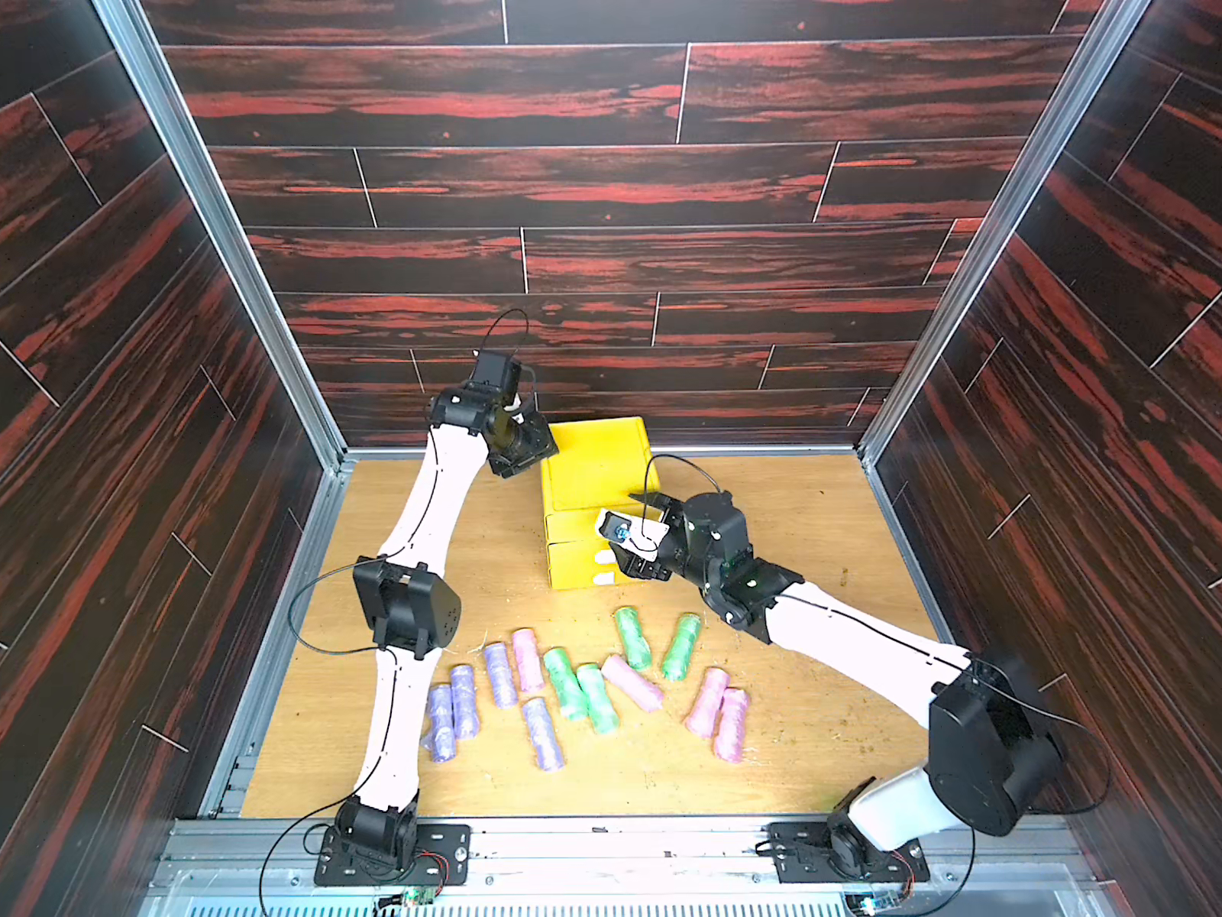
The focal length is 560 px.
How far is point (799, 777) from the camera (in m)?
0.820
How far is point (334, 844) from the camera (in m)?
0.757
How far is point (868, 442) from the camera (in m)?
1.232
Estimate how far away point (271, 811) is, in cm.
79.0
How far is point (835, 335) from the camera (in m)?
1.037
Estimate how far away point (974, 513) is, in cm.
94.2
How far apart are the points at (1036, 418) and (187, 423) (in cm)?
122.1
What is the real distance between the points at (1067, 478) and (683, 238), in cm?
64.1
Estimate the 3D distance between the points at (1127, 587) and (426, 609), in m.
0.832
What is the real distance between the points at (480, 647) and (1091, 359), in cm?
95.3
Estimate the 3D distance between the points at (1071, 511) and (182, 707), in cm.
125.5
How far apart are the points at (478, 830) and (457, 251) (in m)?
0.875
